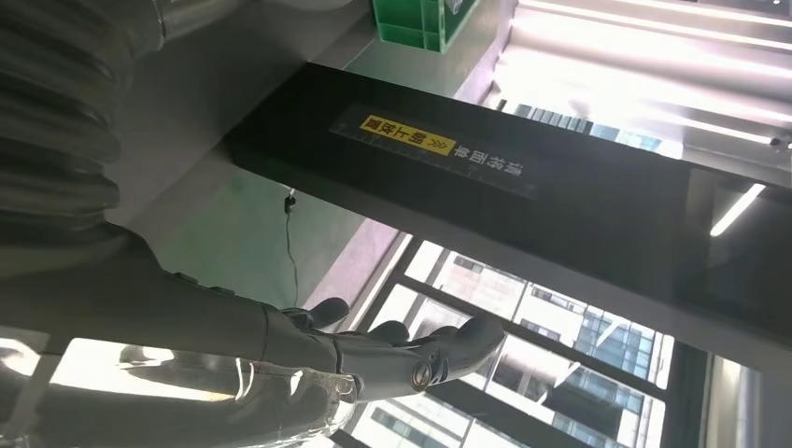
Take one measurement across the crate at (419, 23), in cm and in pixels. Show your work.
True size: about 11.5 cm
Opposite edges: (377, 26), (462, 26)
Apparent size = 462 - 377 = 85 px
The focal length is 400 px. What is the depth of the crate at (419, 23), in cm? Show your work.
Depth = focal length * true size / apparent size = 400 * 11.5 / 85 = 54.1 cm
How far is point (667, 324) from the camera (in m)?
0.23
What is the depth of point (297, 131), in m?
0.35
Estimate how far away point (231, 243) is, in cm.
42.2
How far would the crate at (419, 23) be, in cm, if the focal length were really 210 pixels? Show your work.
Depth = focal length * true size / apparent size = 210 * 11.5 / 85 = 28.4 cm
